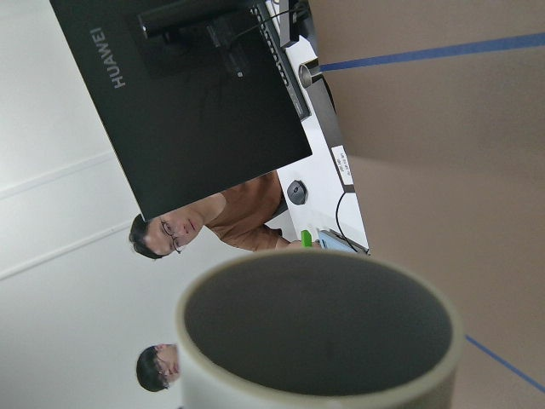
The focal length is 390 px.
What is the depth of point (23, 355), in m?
2.31
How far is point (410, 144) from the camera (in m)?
0.52
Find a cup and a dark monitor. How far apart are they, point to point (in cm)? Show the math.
Cup: pixel (315, 327), depth ≈ 15.7 cm
Dark monitor: pixel (197, 95), depth ≈ 66.0 cm
Gap across the image ≈ 27.3 cm
Depth gap = 66.0 - 15.7 = 50.3 cm
Straight-line distance = sqrt(gap across the image^2 + depth gap^2) = sqrt(27.3^2 + 50.3^2) = 57.2 cm
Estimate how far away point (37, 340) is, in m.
2.32
